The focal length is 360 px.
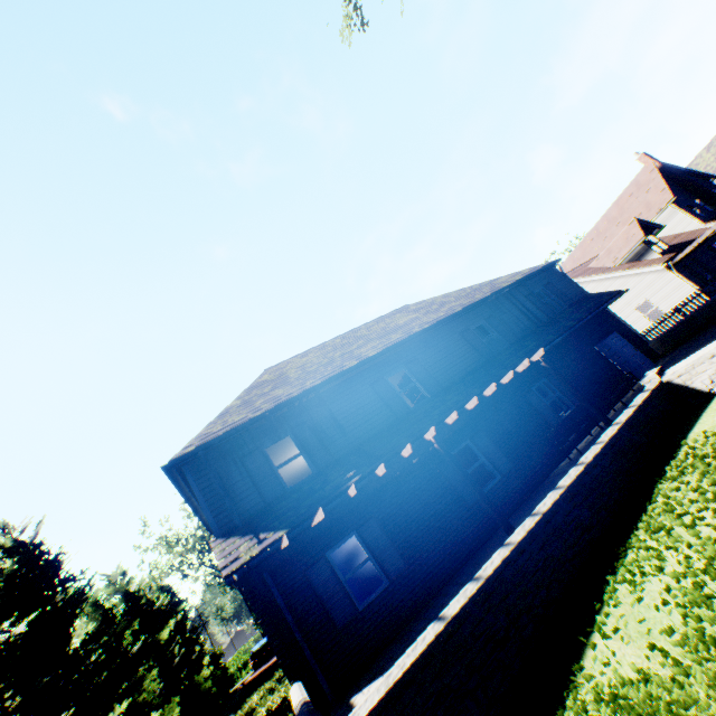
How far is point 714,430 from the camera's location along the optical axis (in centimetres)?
645

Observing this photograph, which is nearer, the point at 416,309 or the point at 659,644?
the point at 659,644

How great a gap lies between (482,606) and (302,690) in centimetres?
451

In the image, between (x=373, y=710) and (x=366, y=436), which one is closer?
(x=373, y=710)

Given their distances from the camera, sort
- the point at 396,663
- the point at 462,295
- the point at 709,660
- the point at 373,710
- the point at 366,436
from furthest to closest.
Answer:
1. the point at 462,295
2. the point at 366,436
3. the point at 396,663
4. the point at 373,710
5. the point at 709,660

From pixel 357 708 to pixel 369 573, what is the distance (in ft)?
37.8

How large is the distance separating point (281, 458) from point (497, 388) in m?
9.30

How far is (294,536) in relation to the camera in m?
8.47

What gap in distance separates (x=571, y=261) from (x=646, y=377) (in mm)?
36858

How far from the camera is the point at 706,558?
4.07 m

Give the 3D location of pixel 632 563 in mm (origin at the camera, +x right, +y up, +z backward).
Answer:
(3827, -2860, -4988)

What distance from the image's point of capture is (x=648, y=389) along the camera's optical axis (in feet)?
27.7

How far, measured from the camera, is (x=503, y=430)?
13.0 metres

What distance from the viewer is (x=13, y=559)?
13000 millimetres

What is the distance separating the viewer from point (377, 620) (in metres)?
9.01

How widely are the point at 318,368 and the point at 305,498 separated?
5.84 m

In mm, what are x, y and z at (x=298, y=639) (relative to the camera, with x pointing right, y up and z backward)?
(-1404, -6601, -8398)

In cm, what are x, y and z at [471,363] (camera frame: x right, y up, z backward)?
(462, -20, -1456)

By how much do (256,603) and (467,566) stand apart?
558 cm

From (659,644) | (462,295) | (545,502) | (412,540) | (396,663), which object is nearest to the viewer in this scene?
(659,644)

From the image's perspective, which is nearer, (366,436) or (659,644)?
(659,644)

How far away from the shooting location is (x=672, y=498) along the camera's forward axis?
554 cm

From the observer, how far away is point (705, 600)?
12.3ft
